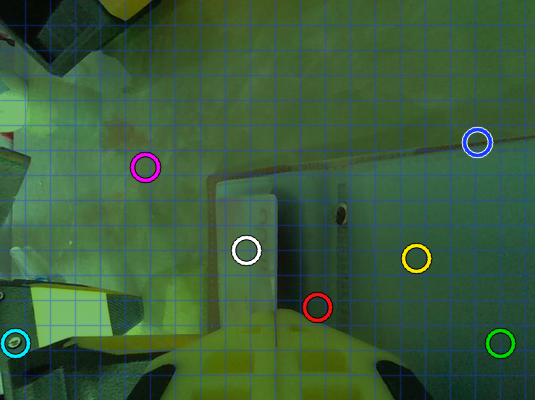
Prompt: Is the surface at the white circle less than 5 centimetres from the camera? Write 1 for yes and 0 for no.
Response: 0

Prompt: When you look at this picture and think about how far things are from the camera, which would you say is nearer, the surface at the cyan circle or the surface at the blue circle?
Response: the surface at the blue circle

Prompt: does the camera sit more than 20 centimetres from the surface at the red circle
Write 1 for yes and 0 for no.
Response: 0

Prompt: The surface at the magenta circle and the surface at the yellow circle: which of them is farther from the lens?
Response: the surface at the magenta circle

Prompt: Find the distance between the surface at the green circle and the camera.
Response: approx. 6.8 centimetres

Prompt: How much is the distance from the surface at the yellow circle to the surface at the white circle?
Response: approx. 5.4 centimetres

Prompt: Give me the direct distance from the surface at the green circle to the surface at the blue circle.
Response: approx. 4.7 centimetres

